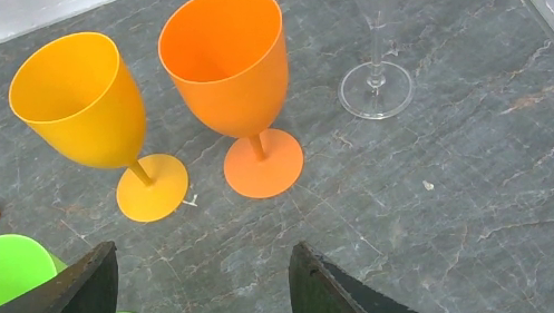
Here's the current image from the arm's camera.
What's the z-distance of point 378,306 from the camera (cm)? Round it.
Approximately 9 cm.
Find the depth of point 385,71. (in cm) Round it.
Its depth is about 49 cm.
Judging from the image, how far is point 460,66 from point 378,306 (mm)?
~423 mm
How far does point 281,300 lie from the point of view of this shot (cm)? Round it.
Roughly 38 cm.
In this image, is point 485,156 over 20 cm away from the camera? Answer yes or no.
yes
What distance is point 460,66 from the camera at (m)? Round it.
Close to 0.48 m.
